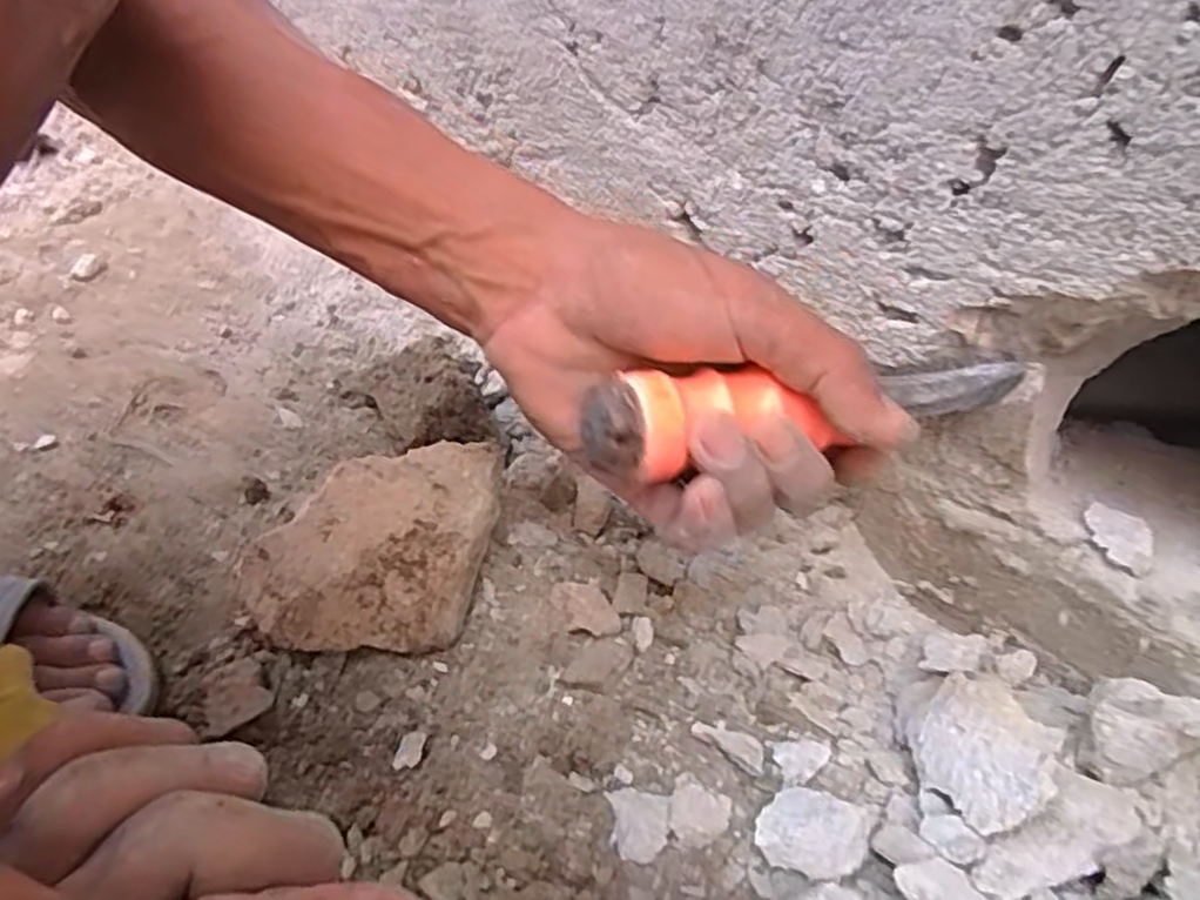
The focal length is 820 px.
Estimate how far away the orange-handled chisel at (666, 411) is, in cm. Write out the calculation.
Edge pixels: (581, 405), (1014, 388)
True size ≈ 14.8 cm
Size in the image = sqrt((1014 - 581)^2 + (405 - 388)^2) = 433 px
Distance = focal length * true size / size in the image = 820 * 14.8 / 433 = 28.0 cm
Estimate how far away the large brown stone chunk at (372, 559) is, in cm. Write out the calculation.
Edge pixels: (247, 549), (488, 549)
True size ≈ 11.0 cm
Size in the image = 488 - 247 = 241 px
Distance = focal length * true size / size in the image = 820 * 11.0 / 241 = 37.4 cm
